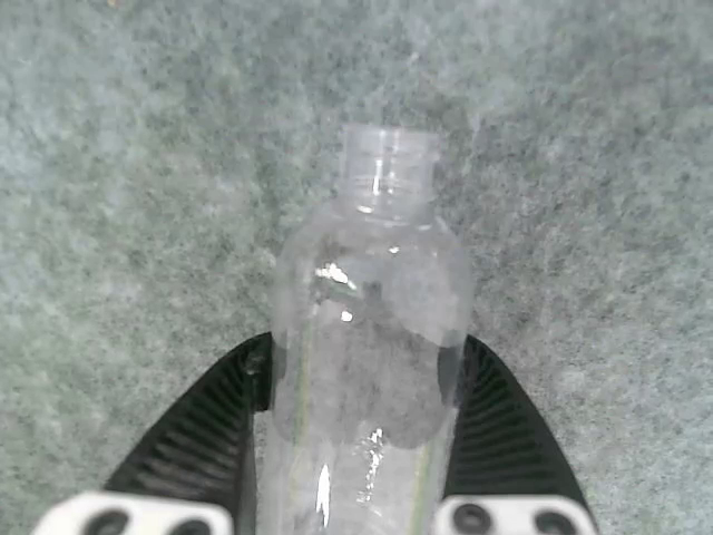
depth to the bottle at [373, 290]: 4.7 in.
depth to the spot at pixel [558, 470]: 3.4 in.
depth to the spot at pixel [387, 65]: 4.3 in.
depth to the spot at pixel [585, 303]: 5.3 in.
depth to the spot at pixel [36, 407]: 5.1 in.
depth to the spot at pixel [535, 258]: 5.0 in.
